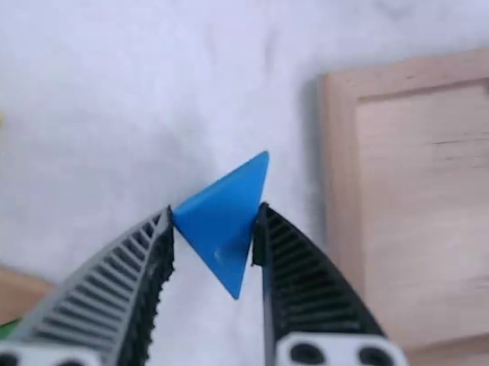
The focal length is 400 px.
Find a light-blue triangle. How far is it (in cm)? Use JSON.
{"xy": [222, 218], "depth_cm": 11.4}
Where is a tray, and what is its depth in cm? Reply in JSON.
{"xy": [337, 206], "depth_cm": 14.2}
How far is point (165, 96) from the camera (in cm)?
13.6
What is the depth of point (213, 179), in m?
0.141
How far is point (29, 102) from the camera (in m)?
0.134
